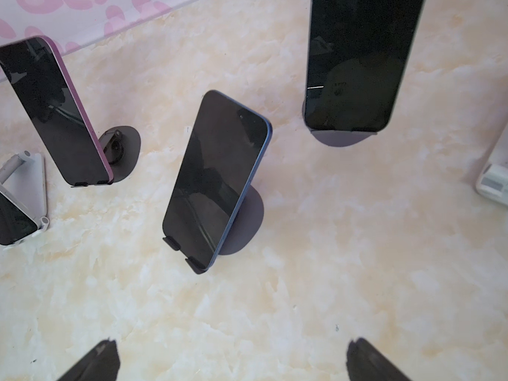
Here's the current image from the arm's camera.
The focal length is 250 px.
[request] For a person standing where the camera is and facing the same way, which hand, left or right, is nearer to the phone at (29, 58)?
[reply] Left.
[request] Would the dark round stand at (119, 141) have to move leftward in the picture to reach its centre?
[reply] No.
